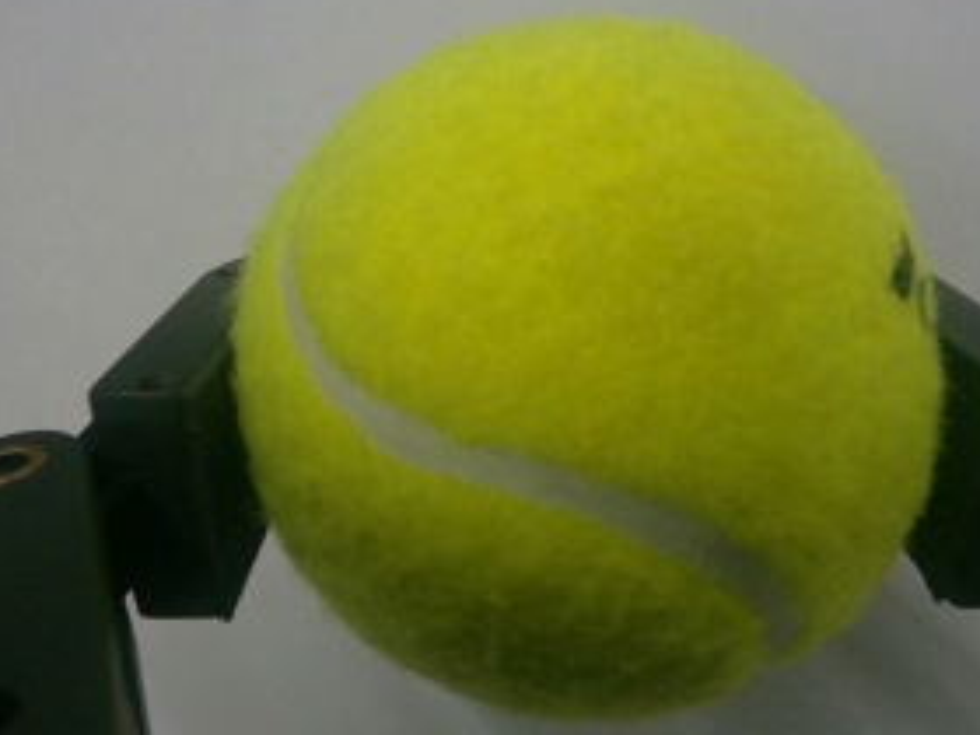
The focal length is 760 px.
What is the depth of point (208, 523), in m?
0.074
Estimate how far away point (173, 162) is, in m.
0.184
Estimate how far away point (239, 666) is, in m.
0.136
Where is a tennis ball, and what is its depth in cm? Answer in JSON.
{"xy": [589, 372], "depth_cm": 5.5}
